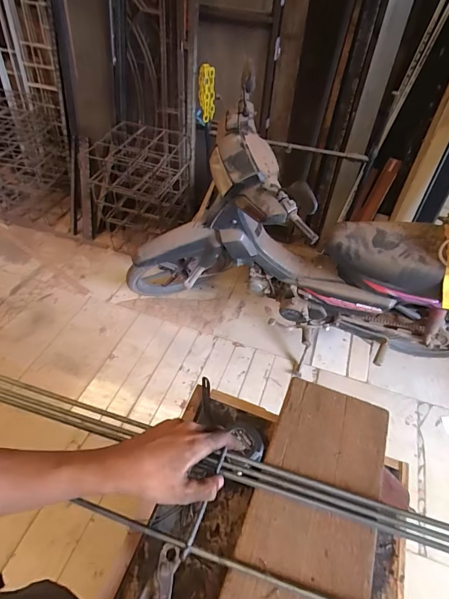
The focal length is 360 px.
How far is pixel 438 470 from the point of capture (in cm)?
144.2

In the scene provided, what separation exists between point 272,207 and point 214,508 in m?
0.823

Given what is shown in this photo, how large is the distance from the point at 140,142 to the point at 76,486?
211.5 centimetres

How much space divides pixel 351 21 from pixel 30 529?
2621 millimetres

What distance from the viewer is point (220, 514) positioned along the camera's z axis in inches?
20.53

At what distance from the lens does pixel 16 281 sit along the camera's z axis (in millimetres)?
2125

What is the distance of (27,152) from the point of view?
2349 millimetres

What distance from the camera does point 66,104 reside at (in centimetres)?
229.4

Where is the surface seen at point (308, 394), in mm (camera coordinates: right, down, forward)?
(114, 128, 481)

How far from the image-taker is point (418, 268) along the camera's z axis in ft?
3.981

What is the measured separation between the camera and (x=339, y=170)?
198.1 cm

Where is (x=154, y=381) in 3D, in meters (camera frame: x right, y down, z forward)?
(-0.316, 0.369, 1.634)

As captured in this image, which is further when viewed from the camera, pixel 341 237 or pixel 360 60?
pixel 360 60

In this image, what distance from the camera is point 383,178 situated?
6.718ft

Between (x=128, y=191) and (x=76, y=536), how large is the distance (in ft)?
5.410

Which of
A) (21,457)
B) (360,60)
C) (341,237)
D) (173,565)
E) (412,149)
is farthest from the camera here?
(412,149)

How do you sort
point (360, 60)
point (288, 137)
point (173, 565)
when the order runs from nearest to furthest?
point (173, 565) → point (360, 60) → point (288, 137)

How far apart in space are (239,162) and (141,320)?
1115mm

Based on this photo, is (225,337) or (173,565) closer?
(173,565)

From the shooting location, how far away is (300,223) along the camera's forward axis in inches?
43.51

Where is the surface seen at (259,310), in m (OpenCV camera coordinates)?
(0.207, 0.060, 2.058)

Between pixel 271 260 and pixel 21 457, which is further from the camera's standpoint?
pixel 271 260

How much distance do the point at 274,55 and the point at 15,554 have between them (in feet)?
8.236
